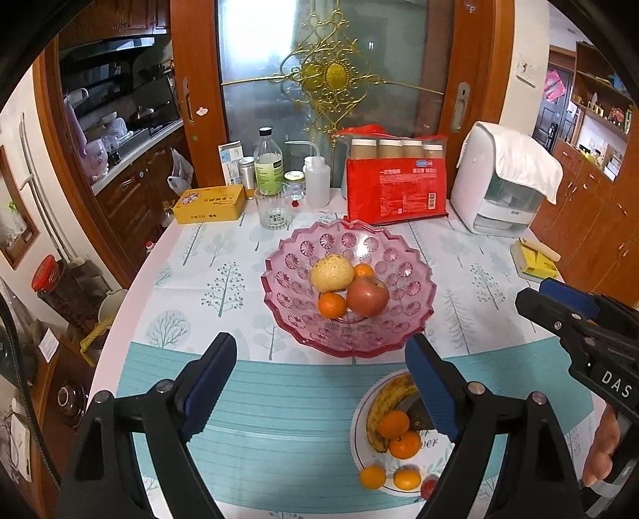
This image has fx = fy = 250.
**Estimate depth: pixel x=276, y=469.**
Depth: 0.231 metres.

**Estimate depth: pixel x=160, y=163.**
Depth: 1.372 metres.

**Estimate depth: pixel x=223, y=259.**
Depth: 0.491 metres.

**Estimate depth: pixel x=437, y=275.**
Depth: 0.473 metres.

**Estimate depth: pixel x=321, y=104.**
Depth: 0.559 metres.

**Estimate depth: pixel x=265, y=452.**
Depth: 0.248 metres.

**Quick one: depth of pixel x=504, y=369?**
That's 0.319 metres.

**For the log: distance between pixel x=265, y=452 and pixel x=276, y=469?**
Approximately 0.028 metres.

